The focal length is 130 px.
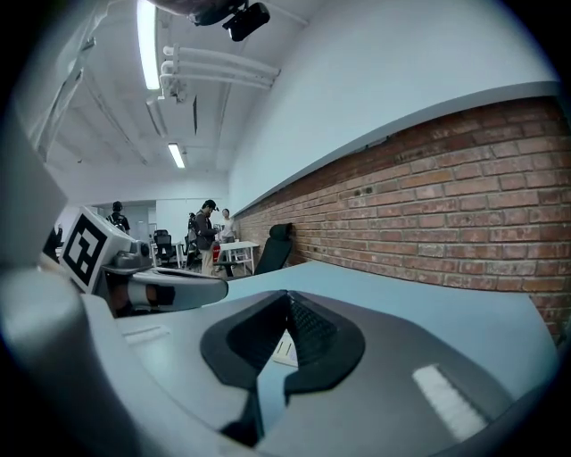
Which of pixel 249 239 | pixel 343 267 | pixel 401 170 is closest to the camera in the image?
pixel 401 170

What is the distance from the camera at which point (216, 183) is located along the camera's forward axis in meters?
4.09

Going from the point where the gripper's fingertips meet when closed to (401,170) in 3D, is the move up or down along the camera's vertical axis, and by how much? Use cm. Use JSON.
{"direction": "up", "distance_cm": 28.9}

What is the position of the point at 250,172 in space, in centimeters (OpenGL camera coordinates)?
(-58.1, 78.3, -194.0)

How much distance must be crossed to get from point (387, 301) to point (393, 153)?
2.066 ft

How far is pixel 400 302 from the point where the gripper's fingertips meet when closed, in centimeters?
52.4

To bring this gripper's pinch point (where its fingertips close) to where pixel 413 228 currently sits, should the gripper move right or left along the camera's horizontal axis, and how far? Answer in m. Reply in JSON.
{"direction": "right", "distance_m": 0.538}

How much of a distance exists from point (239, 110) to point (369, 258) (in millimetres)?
2841

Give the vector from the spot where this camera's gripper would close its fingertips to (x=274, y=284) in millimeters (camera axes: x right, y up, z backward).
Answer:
(-65, -254, -545)

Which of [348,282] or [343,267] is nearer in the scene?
[348,282]

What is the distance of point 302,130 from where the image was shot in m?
0.84

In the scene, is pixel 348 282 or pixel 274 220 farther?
pixel 274 220

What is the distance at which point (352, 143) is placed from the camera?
21.87 inches

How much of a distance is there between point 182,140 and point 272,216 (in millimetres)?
2420

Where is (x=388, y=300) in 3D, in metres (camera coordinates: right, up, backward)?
(0.365, -0.278, -0.387)

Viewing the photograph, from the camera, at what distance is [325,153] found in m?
0.69

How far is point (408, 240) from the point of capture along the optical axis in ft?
1.56

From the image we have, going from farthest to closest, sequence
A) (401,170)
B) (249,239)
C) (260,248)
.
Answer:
(249,239)
(260,248)
(401,170)

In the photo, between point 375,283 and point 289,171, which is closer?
point 375,283

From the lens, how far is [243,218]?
3.08 meters

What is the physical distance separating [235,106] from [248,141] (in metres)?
0.70

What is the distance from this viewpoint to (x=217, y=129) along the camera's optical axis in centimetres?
238.0

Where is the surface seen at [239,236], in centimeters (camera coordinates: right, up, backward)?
(-135.2, -33.1, -359.7)

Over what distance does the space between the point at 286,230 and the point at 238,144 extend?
8.998 feet

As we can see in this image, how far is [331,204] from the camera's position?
2.793ft

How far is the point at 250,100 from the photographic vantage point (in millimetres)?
1715

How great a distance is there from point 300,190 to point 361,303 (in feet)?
3.06
